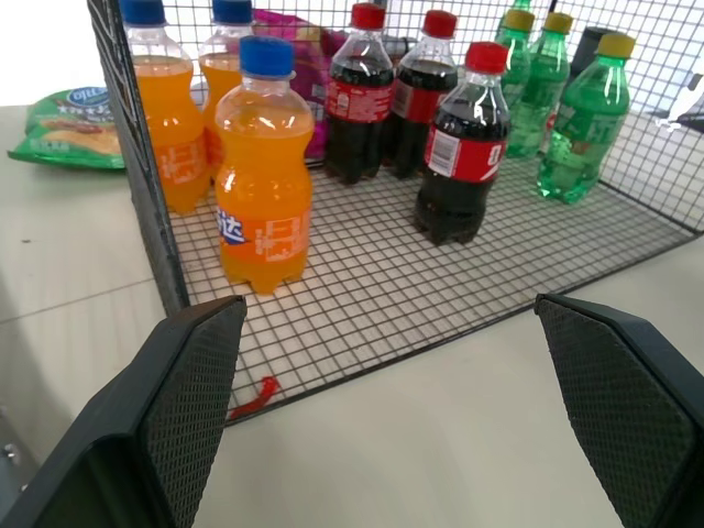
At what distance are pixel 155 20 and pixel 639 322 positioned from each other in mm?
326

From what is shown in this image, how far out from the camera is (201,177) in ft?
1.17

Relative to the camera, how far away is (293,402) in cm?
23.5

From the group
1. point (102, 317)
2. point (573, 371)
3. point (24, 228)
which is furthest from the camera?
point (24, 228)

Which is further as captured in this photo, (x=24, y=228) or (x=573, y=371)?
(x=24, y=228)

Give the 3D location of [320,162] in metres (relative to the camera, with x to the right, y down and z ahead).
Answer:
(-0.032, -0.110, 0.457)

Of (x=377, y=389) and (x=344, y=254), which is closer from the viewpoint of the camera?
(x=377, y=389)

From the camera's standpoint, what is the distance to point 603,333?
78 millimetres

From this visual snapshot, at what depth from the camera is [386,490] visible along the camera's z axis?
203 millimetres

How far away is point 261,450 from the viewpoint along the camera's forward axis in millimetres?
212

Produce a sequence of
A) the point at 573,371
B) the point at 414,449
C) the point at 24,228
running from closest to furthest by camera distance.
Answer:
1. the point at 573,371
2. the point at 414,449
3. the point at 24,228

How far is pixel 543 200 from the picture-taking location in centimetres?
45.9

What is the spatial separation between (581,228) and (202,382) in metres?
0.43

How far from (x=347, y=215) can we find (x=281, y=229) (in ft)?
0.43

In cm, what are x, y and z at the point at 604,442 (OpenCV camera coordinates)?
(4.6, 3.2, 7.7)

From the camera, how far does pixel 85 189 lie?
0.39 m

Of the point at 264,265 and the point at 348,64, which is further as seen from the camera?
the point at 348,64

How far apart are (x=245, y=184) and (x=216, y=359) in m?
0.18

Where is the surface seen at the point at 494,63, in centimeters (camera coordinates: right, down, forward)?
(9.8, -14.0, 29.5)

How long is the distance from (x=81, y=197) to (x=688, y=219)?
59.9 centimetres

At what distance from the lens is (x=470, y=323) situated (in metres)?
0.30

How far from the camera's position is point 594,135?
402 millimetres

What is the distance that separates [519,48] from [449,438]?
1.278 ft
